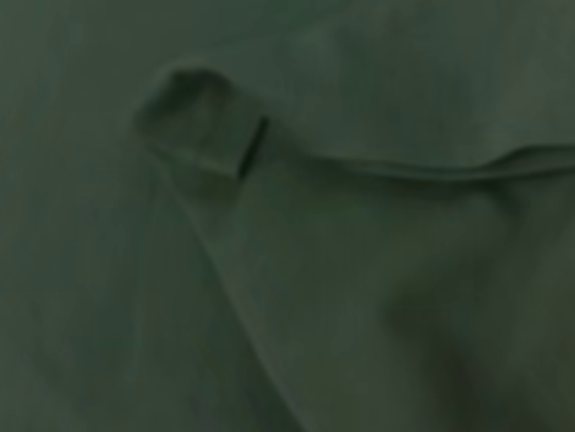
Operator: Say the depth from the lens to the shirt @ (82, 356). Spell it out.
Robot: Thirty centimetres.
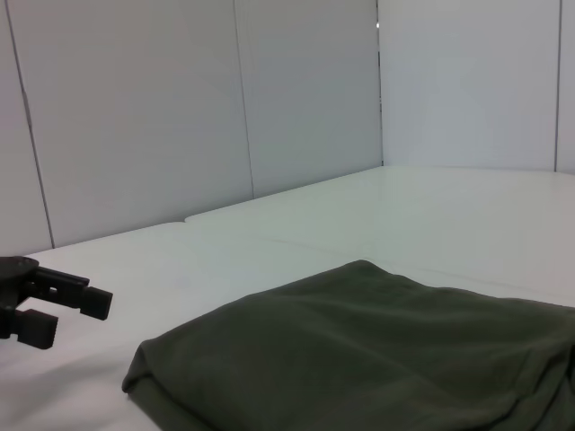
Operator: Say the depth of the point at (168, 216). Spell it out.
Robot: Ninety-seven centimetres.
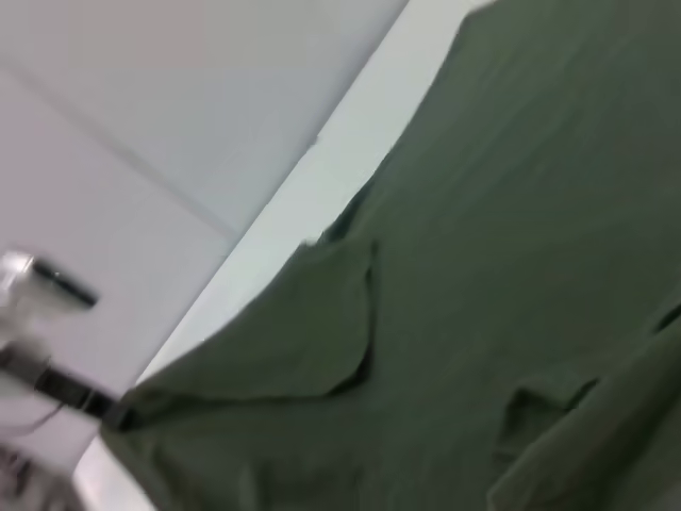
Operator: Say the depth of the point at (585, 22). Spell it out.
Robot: Fifty-eight centimetres.
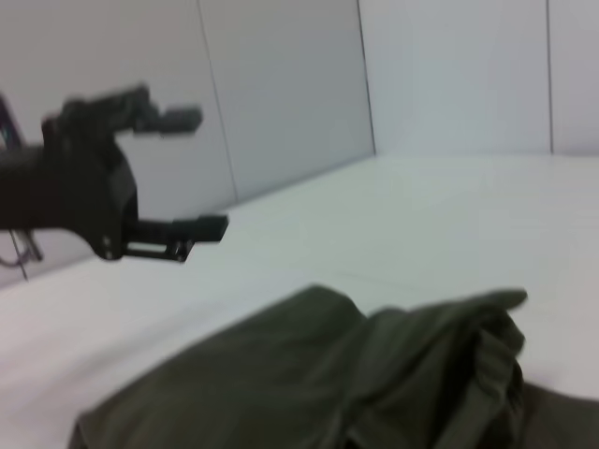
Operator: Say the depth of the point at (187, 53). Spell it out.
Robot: Ninety-eight centimetres.
